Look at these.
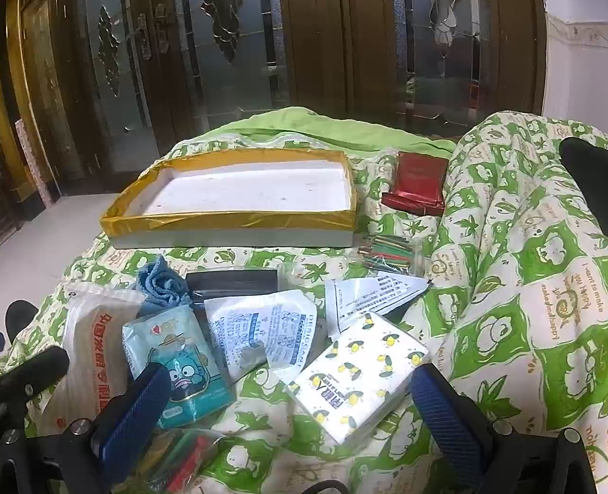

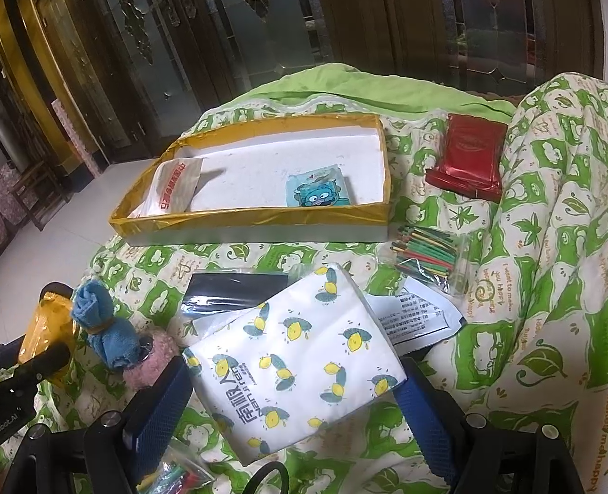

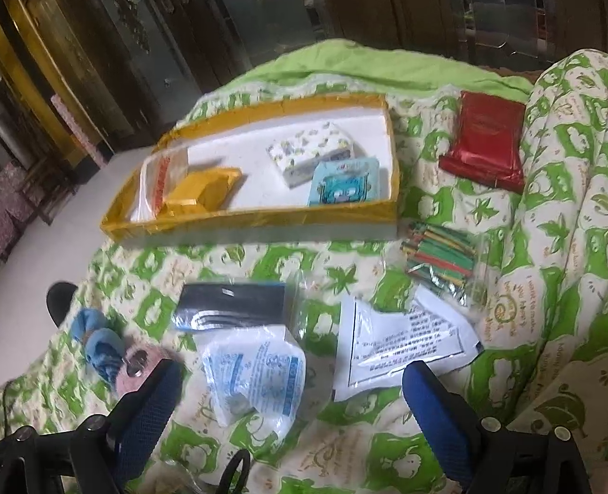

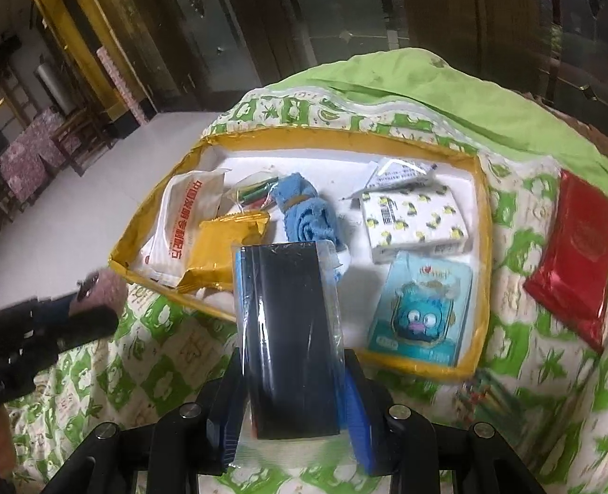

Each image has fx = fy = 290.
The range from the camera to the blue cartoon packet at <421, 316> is 162 mm.
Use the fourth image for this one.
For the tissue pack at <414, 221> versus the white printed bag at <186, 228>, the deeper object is the white printed bag.
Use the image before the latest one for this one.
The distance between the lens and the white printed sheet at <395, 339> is 144 mm.
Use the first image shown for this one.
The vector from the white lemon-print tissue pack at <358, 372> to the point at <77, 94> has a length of 2235 mm.
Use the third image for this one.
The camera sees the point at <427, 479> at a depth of 97 mm.
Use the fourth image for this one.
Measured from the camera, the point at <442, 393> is 146 mm away.
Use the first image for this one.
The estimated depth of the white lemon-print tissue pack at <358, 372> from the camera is 150 mm.
